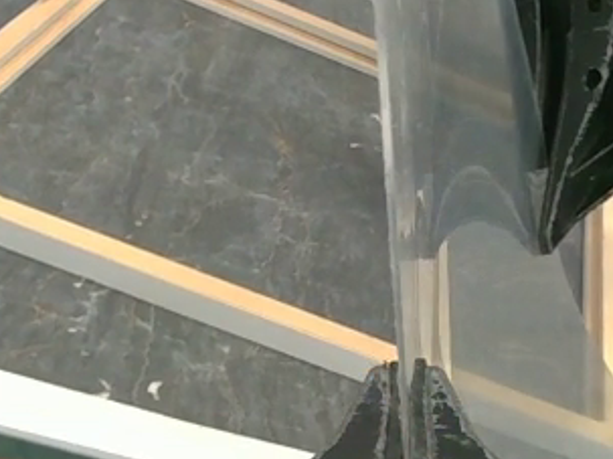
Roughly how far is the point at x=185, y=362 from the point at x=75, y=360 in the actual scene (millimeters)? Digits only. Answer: 52
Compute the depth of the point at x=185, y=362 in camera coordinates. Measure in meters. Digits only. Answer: 0.454
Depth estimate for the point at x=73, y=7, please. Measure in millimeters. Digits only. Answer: 664
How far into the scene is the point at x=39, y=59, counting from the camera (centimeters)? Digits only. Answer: 61.3
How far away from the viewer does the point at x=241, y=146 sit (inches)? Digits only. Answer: 23.7
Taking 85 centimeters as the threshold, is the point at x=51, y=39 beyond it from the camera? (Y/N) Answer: N
